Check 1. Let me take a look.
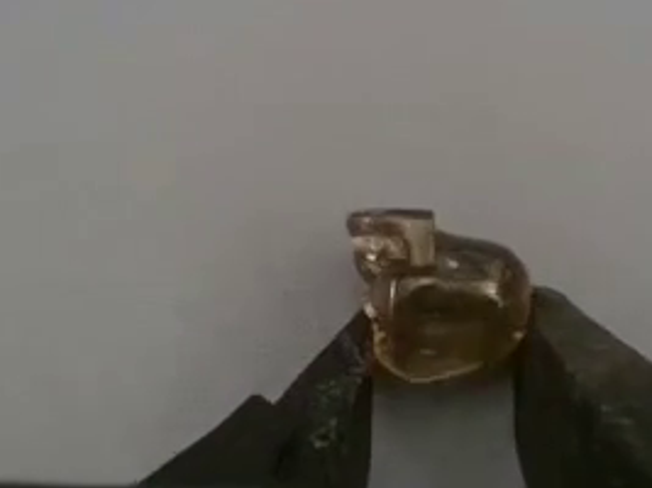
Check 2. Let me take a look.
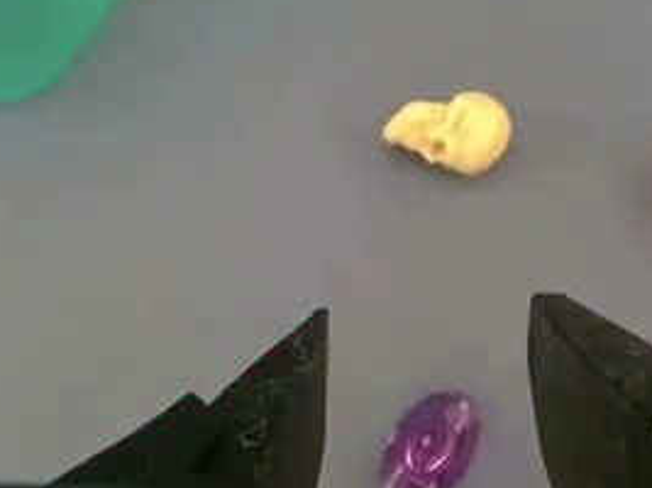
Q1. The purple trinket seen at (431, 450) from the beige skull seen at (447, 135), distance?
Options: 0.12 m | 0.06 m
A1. 0.06 m

